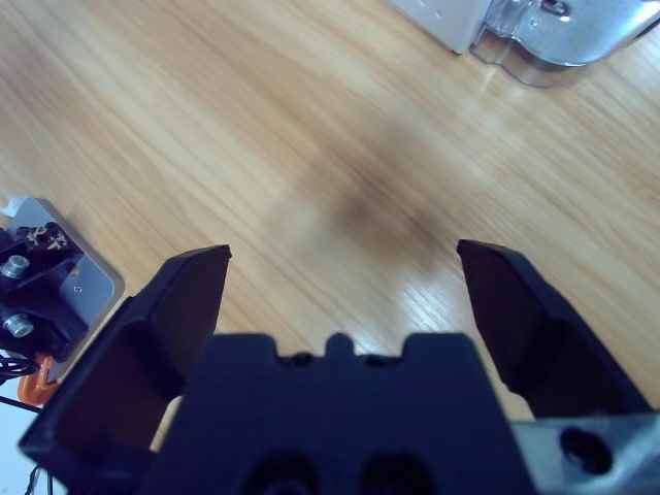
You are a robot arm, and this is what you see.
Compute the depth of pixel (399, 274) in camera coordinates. 20.4 cm from the camera.
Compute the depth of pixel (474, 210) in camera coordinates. 19.5 cm from the camera.
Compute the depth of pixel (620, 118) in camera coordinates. 18.0 cm from the camera.
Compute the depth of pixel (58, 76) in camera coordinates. 23.5 cm from the camera.
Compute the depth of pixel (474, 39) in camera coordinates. 17.8 cm from the camera.
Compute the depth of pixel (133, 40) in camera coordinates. 22.4 cm from the camera.
